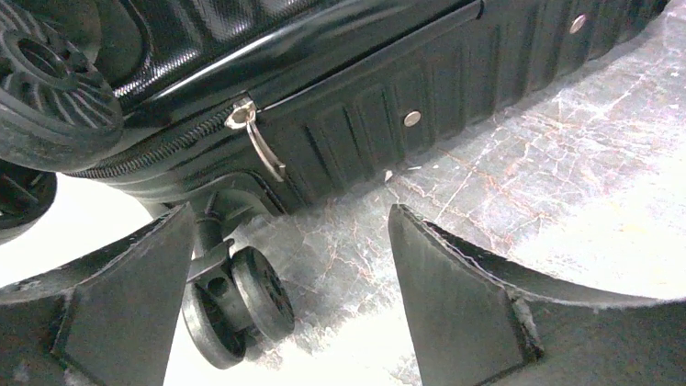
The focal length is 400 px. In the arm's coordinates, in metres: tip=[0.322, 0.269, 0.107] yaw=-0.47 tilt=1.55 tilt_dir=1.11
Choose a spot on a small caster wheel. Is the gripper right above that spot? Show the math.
Small caster wheel: at (237, 308)
Spot straight below the gripper: (343, 299)
Offset right in the picture ≈ -0.046 m
Offset up in the picture ≈ -0.014 m
Picture right, in the arm's axes = (cos(yaw), sin(yaw)) = (cos(-0.47), sin(-0.47)) = (0.892, -0.453)
Picture up, in the arm's axes = (-sin(yaw), cos(yaw)) = (0.453, 0.892)
Move = offset right × picture right + offset up × picture up = -0.046 × (0.892, -0.453) + (-0.014) × (0.453, 0.892) = (-0.047, 0.008) m
Target = tip + move = (0.322, 0.269) + (-0.047, 0.008) = (0.275, 0.277) m
Distance to move = √((-0.047)² + 0.008²) = 0.048 m
Lined up (within 0.02 m)? 0.048 ≥ 0.02, so no
